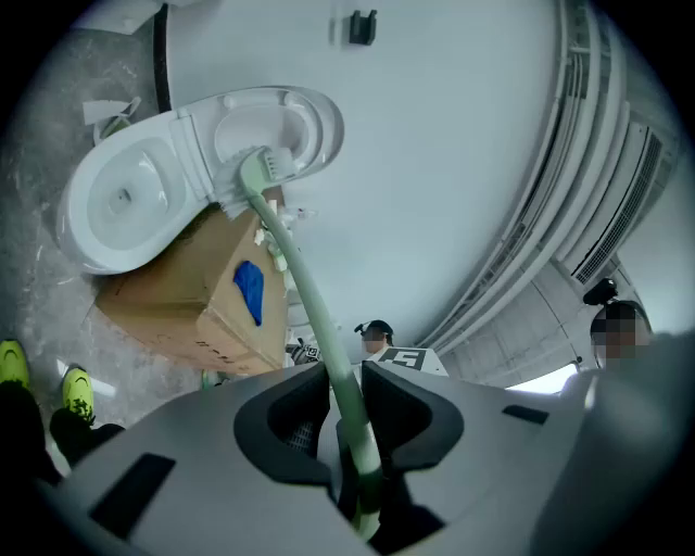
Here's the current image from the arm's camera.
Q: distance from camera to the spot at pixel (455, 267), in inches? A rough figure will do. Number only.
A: 57
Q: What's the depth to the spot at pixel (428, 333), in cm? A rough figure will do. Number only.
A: 252
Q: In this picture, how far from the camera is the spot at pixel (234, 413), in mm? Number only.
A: 48
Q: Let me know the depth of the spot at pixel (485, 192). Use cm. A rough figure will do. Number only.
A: 90
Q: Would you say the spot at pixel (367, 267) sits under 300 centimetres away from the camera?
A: yes
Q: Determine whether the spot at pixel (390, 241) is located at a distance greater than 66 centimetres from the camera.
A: yes
